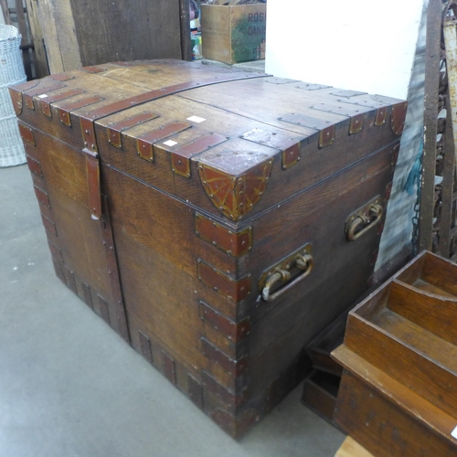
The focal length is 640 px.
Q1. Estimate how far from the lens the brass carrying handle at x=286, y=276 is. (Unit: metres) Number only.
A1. 1.31

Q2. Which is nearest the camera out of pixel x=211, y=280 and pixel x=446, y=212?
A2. pixel x=211, y=280

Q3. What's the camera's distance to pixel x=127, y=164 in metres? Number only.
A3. 1.35

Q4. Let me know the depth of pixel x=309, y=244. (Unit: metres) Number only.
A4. 1.38

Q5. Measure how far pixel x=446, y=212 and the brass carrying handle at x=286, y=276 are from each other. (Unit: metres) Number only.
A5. 0.54

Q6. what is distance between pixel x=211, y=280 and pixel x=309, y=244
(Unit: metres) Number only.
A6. 0.24

